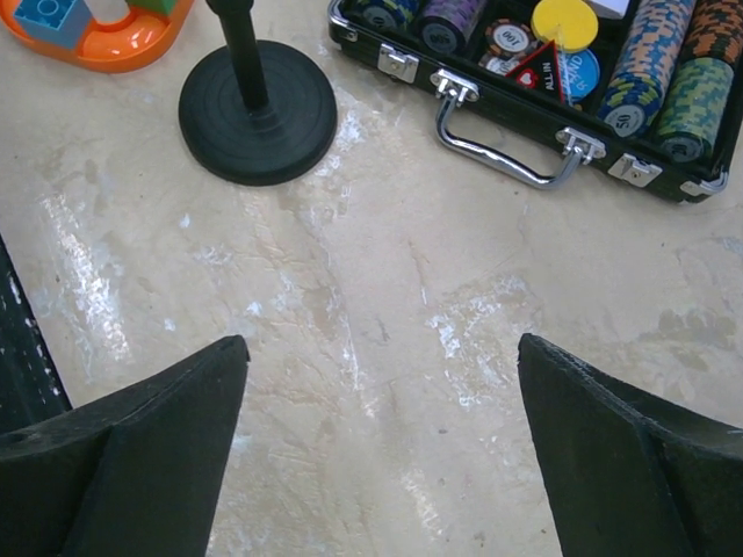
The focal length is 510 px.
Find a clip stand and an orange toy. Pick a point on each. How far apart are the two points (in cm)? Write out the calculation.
Clip stand: pixel (257, 95), depth ≈ 32.9 cm
Orange toy: pixel (116, 46), depth ≈ 35.0 cm
Offset across the image ≈ 11.3 cm
Depth offset = 35.0 - 32.9 = 2.1 cm
Distance = √(offset across the image² + depth offset²) = √(11.3² + 2.1²) = 11.5 cm
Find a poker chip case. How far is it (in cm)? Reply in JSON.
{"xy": [571, 127], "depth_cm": 34.0}
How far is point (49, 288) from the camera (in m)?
0.32
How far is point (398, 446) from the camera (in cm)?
31.5
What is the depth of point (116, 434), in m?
0.08
